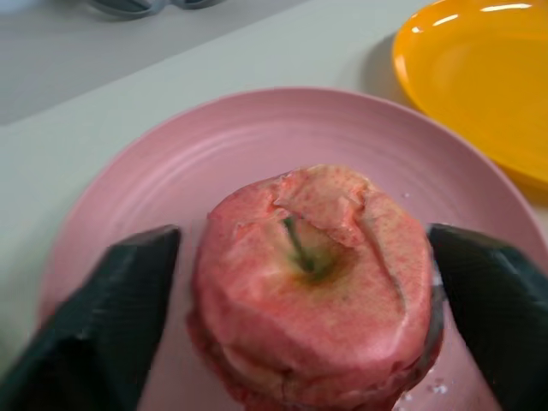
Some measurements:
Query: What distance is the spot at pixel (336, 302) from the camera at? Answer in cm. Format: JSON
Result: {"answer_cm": 6.8}
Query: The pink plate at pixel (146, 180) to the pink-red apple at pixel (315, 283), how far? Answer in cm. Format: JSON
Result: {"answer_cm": 13.0}
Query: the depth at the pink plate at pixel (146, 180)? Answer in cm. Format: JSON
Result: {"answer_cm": 17.5}
